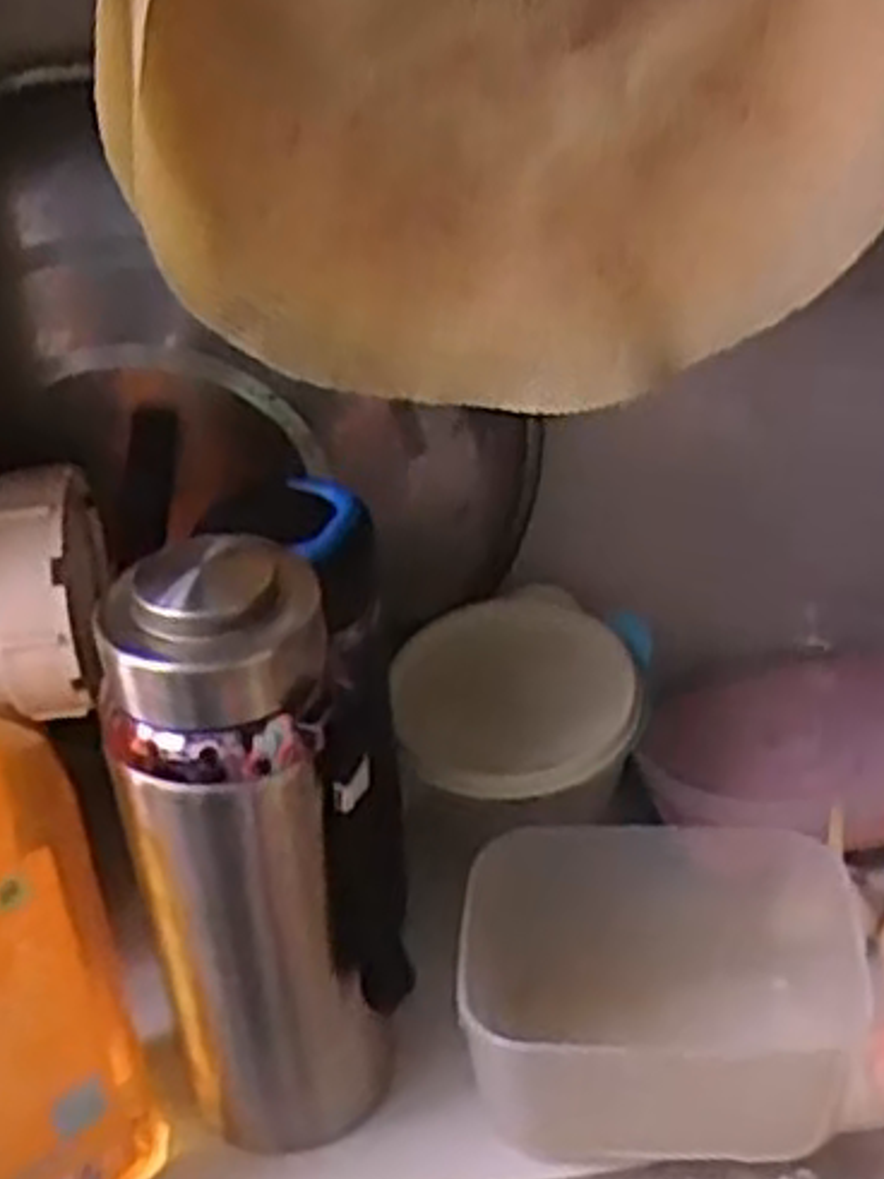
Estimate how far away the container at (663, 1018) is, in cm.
55.0
